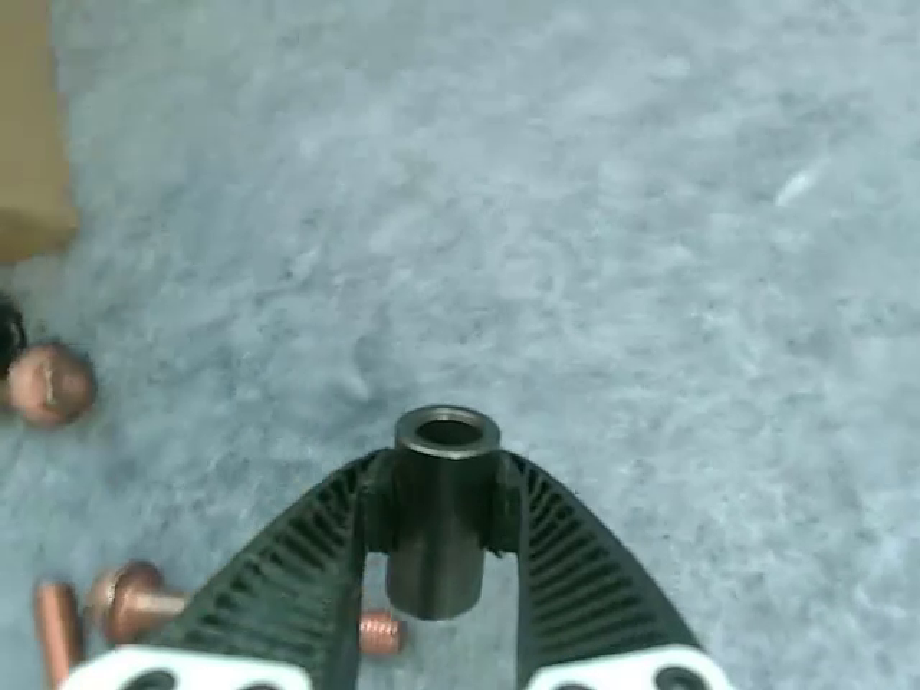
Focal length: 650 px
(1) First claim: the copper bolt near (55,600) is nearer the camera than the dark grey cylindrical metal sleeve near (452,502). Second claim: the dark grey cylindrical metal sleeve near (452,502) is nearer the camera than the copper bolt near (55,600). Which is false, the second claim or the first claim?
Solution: The first claim
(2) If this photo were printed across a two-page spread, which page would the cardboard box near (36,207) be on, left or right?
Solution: Left
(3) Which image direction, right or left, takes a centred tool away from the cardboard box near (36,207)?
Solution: Right
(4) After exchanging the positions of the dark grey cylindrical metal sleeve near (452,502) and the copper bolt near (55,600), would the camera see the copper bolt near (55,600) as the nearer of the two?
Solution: Yes
